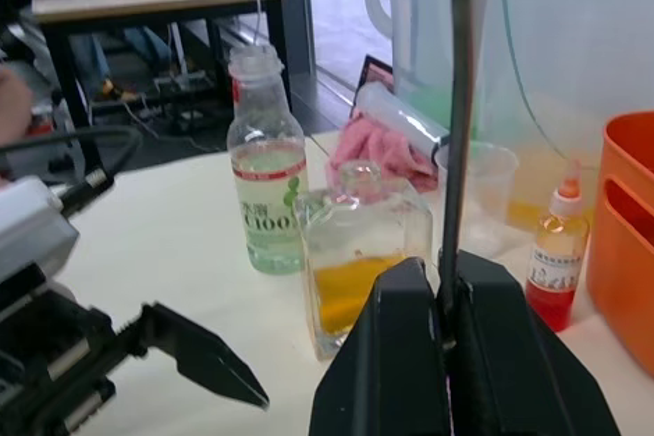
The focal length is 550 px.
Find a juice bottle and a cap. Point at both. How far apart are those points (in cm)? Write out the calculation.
Juice bottle: pixel (562, 229), depth ≈ 39.9 cm
Cap: pixel (252, 63), depth ≈ 42.2 cm
Difference across the image ≈ 26.5 cm
Depth difference = 42.2 − 39.9 = 2.3 cm
Straight-line distance = √(difference across the image² + depth difference²) = √(26.5² + 2.3²) = 26.6 cm
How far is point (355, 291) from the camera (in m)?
0.396
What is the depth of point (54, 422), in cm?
23.3
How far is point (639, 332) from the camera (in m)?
0.391
